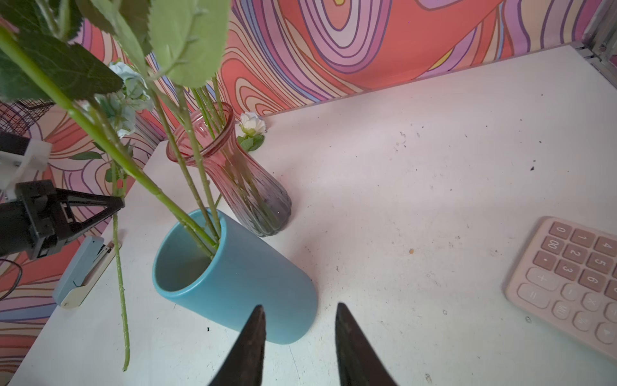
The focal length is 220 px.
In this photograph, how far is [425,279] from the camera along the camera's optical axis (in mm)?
292

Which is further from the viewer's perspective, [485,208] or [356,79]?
[356,79]

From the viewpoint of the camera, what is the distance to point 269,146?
1.879 feet

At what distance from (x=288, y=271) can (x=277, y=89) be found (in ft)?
1.713

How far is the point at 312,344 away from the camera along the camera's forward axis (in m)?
0.297

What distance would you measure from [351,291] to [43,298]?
76.8 centimetres

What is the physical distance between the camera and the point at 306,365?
0.287 meters

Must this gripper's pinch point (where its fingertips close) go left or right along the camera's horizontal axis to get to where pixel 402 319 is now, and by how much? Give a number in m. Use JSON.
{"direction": "right", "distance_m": 0.134}

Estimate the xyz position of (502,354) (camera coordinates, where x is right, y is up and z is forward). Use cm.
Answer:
(21.9, -16.2, 23.1)

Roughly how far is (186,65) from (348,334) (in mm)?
124

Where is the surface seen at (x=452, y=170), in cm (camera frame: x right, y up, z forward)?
(25.8, 3.3, 35.8)

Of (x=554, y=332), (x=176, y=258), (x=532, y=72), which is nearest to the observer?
(x=176, y=258)

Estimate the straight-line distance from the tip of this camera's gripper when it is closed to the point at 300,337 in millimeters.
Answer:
243

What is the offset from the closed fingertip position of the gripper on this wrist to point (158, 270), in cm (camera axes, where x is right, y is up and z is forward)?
(-11.6, -1.0, 8.4)

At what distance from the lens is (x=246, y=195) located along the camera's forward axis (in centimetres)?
34.2

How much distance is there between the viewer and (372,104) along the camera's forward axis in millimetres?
519

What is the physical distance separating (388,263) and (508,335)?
0.450 feet

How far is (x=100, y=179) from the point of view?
0.676 metres

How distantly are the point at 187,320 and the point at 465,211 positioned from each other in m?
0.486

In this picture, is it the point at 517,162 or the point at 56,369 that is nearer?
the point at 517,162

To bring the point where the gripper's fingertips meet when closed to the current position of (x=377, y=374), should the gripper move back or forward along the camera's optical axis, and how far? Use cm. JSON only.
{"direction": "back", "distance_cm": 3.5}

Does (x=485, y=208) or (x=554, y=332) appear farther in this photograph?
(x=485, y=208)

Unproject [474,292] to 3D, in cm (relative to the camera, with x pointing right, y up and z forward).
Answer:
(21.8, -11.5, 26.6)

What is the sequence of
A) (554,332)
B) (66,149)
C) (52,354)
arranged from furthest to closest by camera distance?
(66,149) → (52,354) → (554,332)

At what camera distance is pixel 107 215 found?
331 millimetres

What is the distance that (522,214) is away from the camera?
29.1 centimetres

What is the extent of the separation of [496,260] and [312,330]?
25.6 cm
